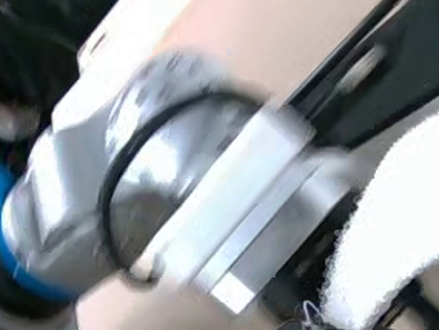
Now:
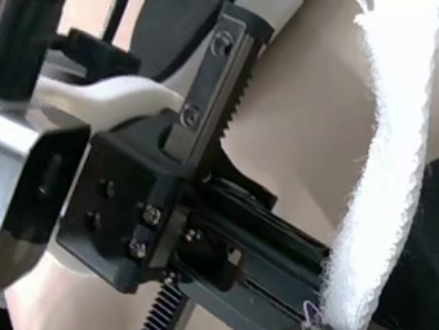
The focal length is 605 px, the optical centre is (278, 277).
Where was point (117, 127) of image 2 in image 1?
hidden
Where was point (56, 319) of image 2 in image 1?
out of view
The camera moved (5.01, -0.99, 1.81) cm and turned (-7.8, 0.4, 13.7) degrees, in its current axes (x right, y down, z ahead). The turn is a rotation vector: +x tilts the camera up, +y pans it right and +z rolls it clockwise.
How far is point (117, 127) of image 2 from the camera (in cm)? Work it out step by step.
In image 1: hidden, so can't triangulate
Depth by eye ~ 16.0 cm
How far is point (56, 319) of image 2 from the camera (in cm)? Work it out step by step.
In image 1: out of view, so can't triangulate
Depth by eye ~ 36.2 cm
